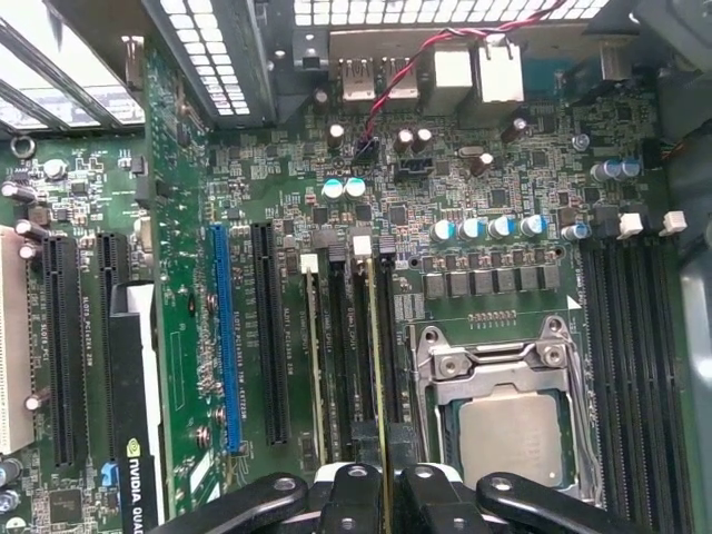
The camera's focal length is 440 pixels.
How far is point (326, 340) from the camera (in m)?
0.186
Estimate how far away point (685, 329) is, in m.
0.201
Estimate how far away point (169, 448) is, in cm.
11.3
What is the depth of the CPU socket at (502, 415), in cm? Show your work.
Actual size ≈ 7.6 cm
Opposite edges: (416, 422), (586, 409)
Size in the image = √((586 - 416)² + (422 - 409)²) = 170 px
Distance = focal length × actual size / size in the image = 440 × 7.6 / 170 = 19.7 cm
